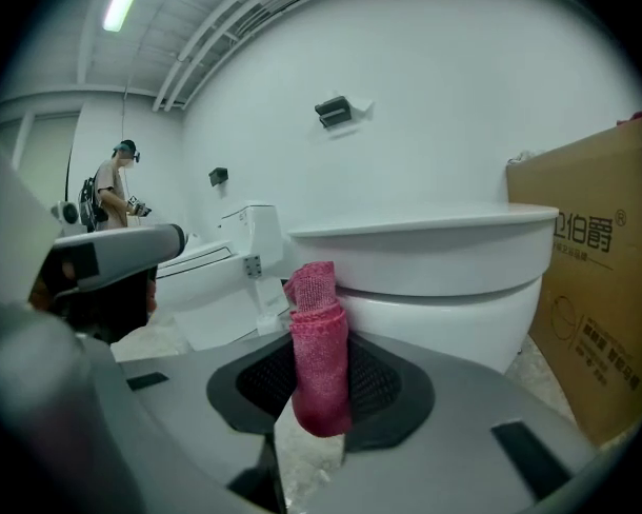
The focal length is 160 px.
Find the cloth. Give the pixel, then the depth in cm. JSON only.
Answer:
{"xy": [319, 348], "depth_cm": 8.5}

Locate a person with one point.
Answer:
(116, 190)

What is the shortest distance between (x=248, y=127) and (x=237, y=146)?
0.190 metres

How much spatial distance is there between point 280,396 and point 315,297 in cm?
6.5

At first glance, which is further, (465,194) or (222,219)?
(222,219)

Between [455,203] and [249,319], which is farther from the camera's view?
[249,319]

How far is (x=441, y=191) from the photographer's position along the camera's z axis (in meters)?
0.591

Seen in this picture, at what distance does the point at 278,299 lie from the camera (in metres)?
0.898

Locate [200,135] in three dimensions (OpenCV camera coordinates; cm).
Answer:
(-136.9, -136.7, 129.0)

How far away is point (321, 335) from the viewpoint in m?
0.083

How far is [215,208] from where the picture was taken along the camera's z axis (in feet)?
4.639

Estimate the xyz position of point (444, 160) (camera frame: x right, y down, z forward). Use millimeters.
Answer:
(554, -433, 544)

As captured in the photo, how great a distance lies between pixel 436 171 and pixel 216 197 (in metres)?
1.753

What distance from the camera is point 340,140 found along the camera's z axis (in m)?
0.736

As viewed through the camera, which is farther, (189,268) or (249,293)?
(249,293)

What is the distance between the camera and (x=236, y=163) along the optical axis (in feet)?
3.698

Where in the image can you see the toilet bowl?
(450,279)

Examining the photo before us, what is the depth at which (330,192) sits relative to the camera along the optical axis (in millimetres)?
845

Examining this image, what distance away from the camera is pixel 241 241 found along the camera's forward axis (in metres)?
0.751

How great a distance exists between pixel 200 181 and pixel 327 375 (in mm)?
2131
